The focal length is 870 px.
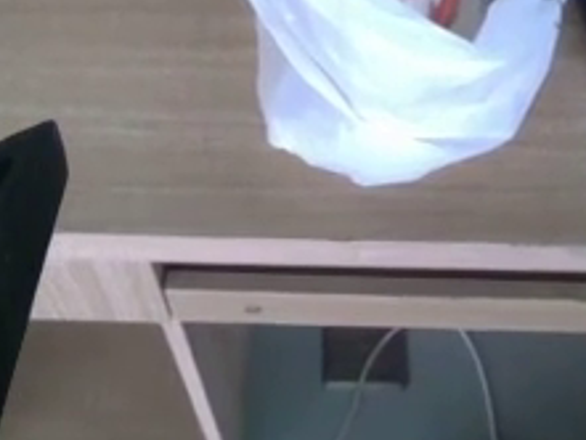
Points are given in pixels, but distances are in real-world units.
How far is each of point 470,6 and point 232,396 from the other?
0.580 m

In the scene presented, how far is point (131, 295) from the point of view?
574 millimetres

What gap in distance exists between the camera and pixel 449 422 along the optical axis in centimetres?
113.6

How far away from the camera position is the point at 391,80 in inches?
15.64

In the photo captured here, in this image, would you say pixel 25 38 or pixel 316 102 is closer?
pixel 316 102

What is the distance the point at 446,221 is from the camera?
18.92 inches

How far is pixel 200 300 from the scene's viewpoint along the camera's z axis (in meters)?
0.583

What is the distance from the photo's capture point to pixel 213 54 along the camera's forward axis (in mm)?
542

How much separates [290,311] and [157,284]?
9.0cm

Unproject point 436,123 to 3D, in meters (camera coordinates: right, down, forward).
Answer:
(0.067, -0.046, 0.421)

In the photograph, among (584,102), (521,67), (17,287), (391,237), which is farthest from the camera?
(584,102)

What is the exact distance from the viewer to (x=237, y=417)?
1036 millimetres

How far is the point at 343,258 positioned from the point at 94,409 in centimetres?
65.3

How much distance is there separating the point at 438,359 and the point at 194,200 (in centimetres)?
76.4

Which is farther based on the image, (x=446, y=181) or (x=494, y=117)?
(x=446, y=181)

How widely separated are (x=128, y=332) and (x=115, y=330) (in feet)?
0.054

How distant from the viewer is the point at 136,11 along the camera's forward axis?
1.845 ft

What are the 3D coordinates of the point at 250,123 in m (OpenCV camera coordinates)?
(-0.026, -0.056, 0.515)

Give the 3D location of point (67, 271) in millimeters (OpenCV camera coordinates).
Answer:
(-140, 32, 548)

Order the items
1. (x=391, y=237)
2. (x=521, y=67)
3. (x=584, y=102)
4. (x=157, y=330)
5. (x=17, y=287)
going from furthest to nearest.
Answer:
(x=157, y=330) > (x=584, y=102) > (x=391, y=237) > (x=521, y=67) > (x=17, y=287)

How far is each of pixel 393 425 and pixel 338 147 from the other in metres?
0.751

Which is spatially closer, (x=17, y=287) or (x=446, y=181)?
(x=17, y=287)

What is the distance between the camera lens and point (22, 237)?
0.113 metres
